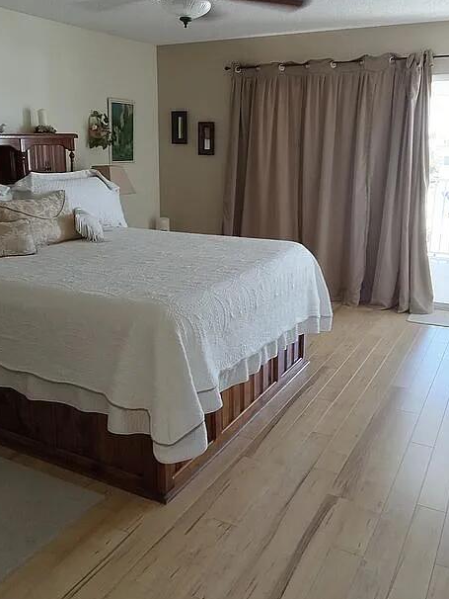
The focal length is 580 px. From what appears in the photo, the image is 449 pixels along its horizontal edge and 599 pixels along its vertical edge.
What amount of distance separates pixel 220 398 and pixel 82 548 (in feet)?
2.60

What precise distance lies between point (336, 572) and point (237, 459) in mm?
820

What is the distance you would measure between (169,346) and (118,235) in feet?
5.85

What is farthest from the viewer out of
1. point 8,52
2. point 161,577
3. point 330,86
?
point 330,86

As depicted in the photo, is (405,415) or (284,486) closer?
(284,486)

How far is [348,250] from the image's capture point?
5302mm

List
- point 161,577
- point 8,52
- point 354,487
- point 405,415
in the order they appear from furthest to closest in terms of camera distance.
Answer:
1. point 8,52
2. point 405,415
3. point 354,487
4. point 161,577

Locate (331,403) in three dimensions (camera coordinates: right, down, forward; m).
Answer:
(0.61, 0.60, 3.38)

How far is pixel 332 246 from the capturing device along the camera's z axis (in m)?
5.35

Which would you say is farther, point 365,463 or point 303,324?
point 303,324

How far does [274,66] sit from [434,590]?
4.49m

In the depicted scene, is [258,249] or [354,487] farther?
[258,249]

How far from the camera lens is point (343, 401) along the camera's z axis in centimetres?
341

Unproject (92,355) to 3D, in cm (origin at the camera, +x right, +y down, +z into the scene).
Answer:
(-54, 23, 238)

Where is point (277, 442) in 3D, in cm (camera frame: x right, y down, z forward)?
(27, 72, 296)

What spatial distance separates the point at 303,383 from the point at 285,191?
2317 mm

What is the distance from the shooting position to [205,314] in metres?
2.49

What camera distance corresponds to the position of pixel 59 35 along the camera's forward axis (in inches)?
184

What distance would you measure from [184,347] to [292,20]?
336 centimetres

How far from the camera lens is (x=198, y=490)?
2546 mm

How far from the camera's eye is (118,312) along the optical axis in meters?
2.35

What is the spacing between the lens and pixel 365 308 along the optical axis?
5229 millimetres

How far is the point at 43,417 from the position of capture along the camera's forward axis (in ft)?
9.02
